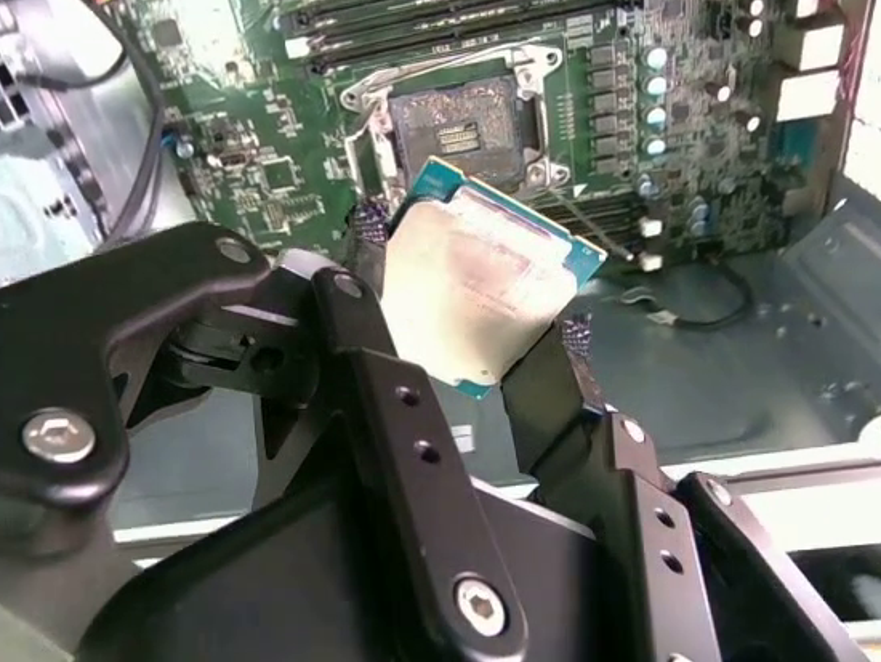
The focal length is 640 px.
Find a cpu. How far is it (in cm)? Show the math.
Position in the image: (486, 289)
Opposite edges: (388, 240), (545, 328)
Span in pixels = sqrt((545 - 388)^2 + (328 - 240)^2) = 180 px
Real span: about 4.2 cm
Distance from the camera = focal length * real span / span in pixels = 640 * 4.2 / 180 = 14.9 cm
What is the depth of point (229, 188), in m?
0.33
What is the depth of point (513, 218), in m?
0.14
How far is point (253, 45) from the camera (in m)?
0.29
